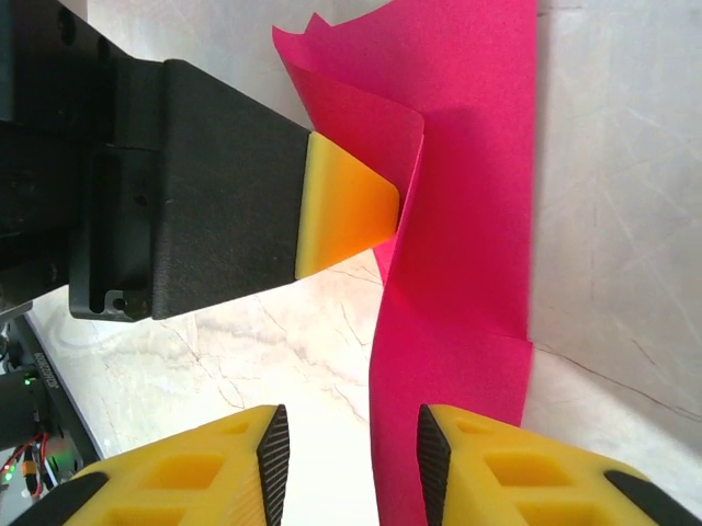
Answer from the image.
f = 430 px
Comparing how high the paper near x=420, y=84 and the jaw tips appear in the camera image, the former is higher.
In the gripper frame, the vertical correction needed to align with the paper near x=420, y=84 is 6 centimeters up.
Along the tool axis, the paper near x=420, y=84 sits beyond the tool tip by 7 centimeters.
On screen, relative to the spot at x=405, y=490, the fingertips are higher.
